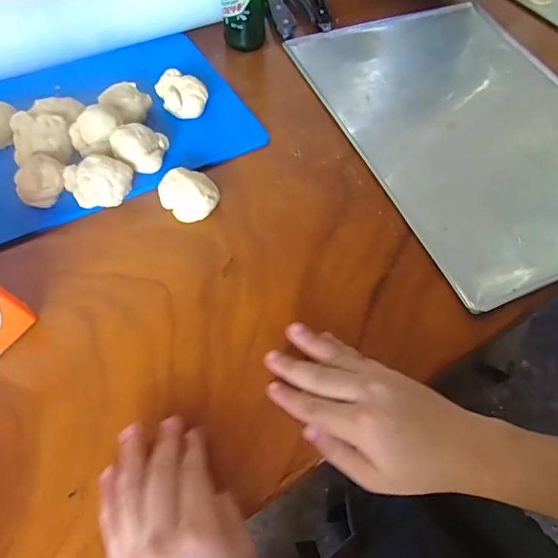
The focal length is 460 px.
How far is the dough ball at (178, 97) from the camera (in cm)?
52.1
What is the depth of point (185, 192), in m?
0.436
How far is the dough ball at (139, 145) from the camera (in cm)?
46.8
